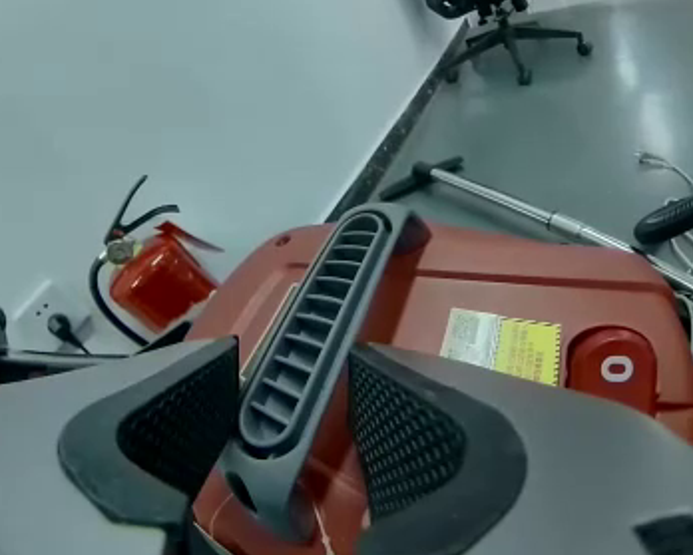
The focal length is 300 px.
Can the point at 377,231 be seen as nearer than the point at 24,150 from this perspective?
Yes

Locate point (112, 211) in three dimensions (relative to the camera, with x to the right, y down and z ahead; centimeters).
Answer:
(-37.1, -8.6, 38.4)

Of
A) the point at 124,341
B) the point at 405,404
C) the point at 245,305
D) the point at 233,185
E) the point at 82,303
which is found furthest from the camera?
the point at 233,185

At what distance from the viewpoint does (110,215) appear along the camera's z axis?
383mm

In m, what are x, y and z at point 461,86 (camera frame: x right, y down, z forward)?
(0.543, -0.805, 1.134)

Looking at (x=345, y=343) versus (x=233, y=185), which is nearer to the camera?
(x=345, y=343)

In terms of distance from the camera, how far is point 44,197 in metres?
0.30

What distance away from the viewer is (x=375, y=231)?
133mm

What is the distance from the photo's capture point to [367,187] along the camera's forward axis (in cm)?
88.1

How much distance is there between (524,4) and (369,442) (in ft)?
5.22

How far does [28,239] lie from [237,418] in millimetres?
463

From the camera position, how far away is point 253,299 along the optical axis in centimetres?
17.6

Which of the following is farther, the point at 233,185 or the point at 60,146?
the point at 233,185

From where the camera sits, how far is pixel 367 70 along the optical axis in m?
0.81

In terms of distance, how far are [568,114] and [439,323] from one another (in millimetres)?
1044

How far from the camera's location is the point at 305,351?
115mm

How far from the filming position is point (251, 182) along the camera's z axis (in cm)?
58.1

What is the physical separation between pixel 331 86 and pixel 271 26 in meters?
0.23

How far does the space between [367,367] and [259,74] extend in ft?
2.13

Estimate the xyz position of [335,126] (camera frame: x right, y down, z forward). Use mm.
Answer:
(-21, -405, 742)

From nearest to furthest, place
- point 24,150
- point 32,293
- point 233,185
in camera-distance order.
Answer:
point 24,150 → point 32,293 → point 233,185

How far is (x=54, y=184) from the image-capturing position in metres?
0.30

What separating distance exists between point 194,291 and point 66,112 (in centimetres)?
34.2
